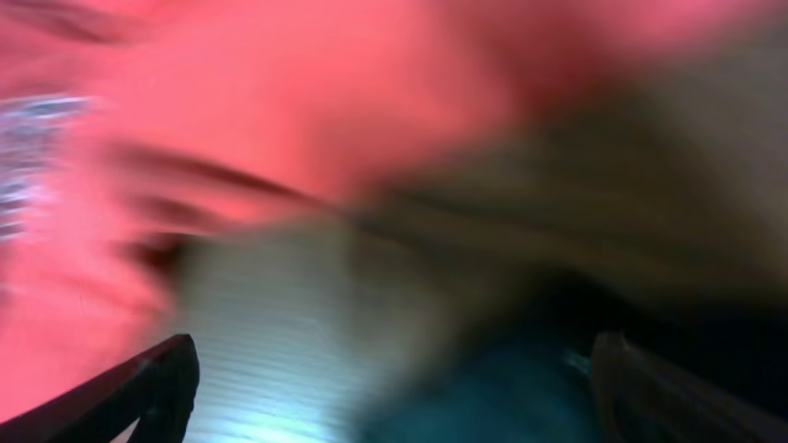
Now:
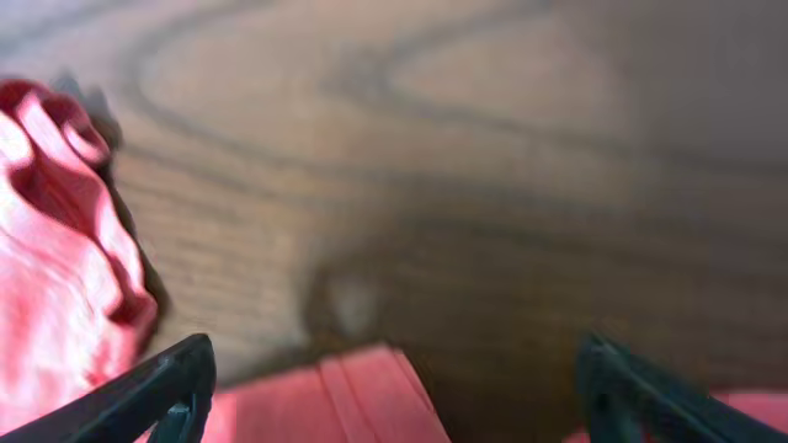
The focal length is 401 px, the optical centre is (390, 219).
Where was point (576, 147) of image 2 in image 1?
out of view
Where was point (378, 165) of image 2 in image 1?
out of view
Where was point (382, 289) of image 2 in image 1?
out of view
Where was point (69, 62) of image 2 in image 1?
out of view
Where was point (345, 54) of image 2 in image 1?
out of view
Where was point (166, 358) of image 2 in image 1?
on the gripper
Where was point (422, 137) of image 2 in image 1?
out of view
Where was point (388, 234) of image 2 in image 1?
out of view
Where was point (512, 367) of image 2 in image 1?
out of view
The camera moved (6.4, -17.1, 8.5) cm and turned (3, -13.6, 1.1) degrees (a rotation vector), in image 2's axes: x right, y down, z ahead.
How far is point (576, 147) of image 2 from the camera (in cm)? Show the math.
Same point in image 1: out of view, so can't triangulate
Depth by eye: about 11.6 cm
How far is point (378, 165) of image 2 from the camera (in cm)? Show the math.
Same point in image 1: out of view, so can't triangulate
Depth by eye: about 13.1 cm
